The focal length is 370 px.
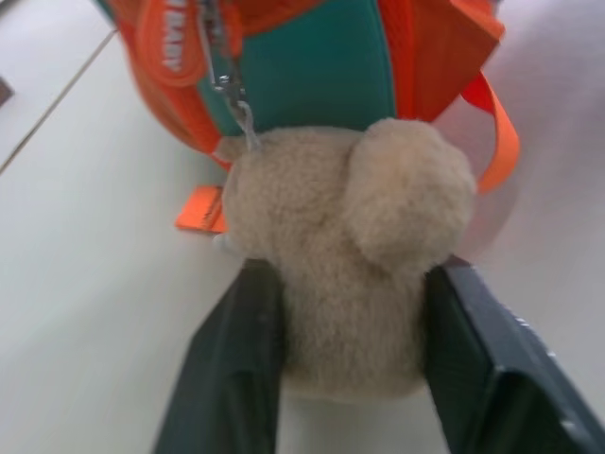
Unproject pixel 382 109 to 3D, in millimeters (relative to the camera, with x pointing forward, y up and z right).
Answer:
(93, 30, 20)

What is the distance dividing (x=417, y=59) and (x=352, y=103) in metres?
0.02

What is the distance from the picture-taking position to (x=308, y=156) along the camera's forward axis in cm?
8.5

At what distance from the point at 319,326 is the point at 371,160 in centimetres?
3.6

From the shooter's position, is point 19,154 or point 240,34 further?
point 19,154

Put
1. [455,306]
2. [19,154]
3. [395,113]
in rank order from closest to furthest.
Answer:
[455,306] → [395,113] → [19,154]

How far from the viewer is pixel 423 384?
0.08m

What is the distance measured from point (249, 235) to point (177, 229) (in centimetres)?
6.9

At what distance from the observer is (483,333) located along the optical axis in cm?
6.2

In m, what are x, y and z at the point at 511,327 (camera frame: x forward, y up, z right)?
(0.063, -0.017, 0.037)

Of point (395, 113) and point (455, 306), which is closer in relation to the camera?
point (455, 306)

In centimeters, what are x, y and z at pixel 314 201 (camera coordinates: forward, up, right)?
(7.8, 0.6, 0.3)

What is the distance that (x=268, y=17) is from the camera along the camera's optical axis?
0.237ft

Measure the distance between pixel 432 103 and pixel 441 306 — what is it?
0.204 feet

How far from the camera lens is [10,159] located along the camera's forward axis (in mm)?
204

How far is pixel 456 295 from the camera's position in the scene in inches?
2.60

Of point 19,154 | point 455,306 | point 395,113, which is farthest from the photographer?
point 19,154

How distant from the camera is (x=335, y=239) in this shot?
74mm

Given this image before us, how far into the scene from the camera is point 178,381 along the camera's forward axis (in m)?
0.06

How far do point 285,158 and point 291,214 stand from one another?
0.01m

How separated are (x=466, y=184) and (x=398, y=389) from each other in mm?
45

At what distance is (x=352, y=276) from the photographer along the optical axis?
7.2 cm
